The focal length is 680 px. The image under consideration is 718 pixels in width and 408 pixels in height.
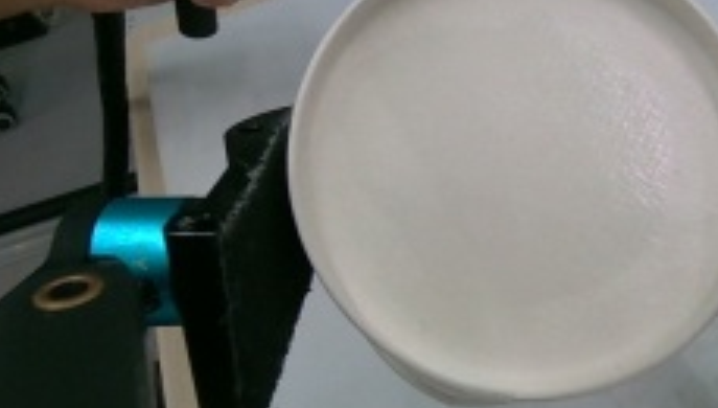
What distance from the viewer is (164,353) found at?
0.311 m

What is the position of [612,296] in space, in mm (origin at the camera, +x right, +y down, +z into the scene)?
(32, 12, 84)

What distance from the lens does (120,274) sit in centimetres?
7.5

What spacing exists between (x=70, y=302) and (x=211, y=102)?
0.418 meters

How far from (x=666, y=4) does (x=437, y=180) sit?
0.040 m

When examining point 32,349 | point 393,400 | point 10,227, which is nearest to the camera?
point 32,349

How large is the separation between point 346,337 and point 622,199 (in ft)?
0.710

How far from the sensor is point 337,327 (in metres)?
0.297

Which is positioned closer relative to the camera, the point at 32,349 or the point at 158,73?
the point at 32,349

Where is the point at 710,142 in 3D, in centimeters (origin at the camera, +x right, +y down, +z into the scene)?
(4.7, -0.8, 8.6)

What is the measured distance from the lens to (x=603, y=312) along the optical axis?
0.273ft

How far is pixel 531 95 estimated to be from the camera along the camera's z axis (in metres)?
0.091

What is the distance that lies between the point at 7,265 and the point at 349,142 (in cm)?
168.0

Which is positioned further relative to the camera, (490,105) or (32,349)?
(490,105)

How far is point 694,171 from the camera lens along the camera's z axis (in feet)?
0.281

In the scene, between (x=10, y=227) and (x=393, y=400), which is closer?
(x=393, y=400)

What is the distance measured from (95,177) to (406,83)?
1.849m

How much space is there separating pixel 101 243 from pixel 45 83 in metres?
2.491

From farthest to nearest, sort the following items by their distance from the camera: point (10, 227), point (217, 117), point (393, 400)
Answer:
point (10, 227), point (217, 117), point (393, 400)

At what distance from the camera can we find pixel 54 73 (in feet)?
7.833

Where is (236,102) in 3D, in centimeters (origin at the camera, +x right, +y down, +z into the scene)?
(-7.9, -6.8, 46.9)

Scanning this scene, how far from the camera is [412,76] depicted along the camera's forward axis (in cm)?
9.3

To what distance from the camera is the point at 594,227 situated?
0.086 m
